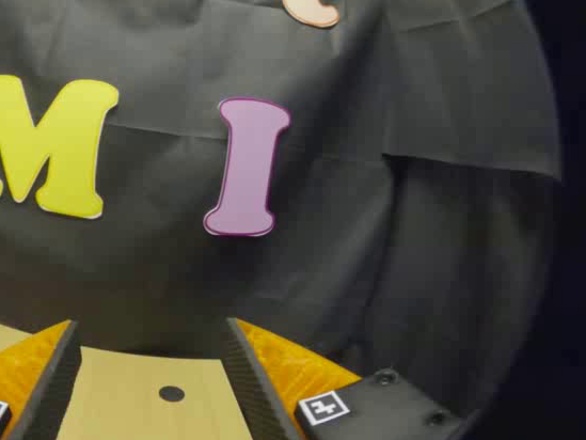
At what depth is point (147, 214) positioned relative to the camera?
649mm

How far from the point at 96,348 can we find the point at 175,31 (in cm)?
87.1

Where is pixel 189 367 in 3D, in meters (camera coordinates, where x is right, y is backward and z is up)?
(-0.220, -0.777, -0.418)

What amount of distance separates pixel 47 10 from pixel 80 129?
1.217 feet

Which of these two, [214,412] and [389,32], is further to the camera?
[389,32]

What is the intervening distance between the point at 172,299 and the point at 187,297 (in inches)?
1.33

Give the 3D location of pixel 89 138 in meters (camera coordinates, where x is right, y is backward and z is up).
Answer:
(-0.388, -0.585, 0.187)

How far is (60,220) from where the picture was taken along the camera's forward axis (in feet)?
1.96

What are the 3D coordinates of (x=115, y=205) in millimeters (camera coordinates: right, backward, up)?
(-345, -627, 33)

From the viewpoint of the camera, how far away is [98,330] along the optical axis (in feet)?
2.26

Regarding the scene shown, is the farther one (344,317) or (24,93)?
(344,317)

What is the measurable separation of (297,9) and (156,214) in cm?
67.1

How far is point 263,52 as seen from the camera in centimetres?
72.0

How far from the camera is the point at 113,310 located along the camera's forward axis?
0.69 meters

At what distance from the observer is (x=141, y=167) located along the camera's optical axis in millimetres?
630

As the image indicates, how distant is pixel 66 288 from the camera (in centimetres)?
63.3

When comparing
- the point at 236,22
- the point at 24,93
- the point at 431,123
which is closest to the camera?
the point at 24,93

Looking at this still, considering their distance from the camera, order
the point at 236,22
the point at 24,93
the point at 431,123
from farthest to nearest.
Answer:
the point at 431,123 > the point at 236,22 > the point at 24,93

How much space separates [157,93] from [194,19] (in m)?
0.23

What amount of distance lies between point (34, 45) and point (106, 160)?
1.186 feet

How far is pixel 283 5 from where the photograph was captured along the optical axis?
2.419ft

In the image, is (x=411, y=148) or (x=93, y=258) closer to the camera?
(x=93, y=258)

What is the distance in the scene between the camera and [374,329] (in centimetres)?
96.0
